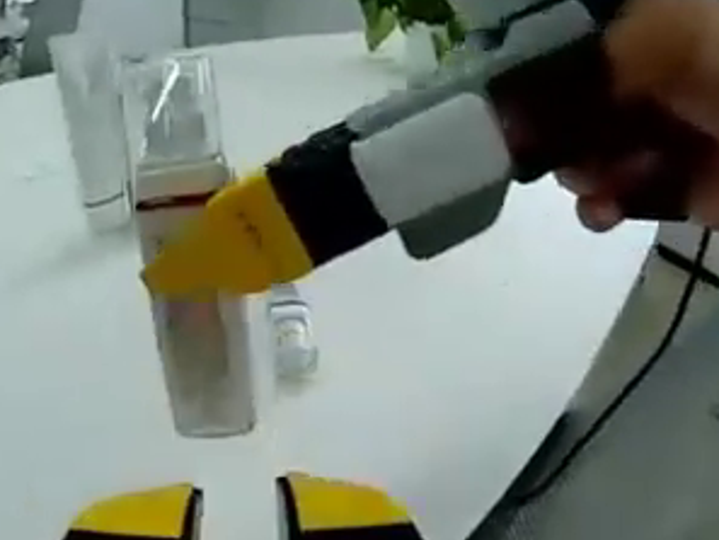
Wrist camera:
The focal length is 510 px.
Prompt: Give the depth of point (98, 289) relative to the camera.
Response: 35.8 cm

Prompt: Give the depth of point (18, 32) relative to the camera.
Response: 181.5 cm

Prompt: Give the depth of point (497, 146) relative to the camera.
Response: 10.3 cm

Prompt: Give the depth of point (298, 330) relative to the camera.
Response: 31.5 cm

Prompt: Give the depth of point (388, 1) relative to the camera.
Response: 100.2 cm

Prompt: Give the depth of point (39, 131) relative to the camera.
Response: 63.0 cm

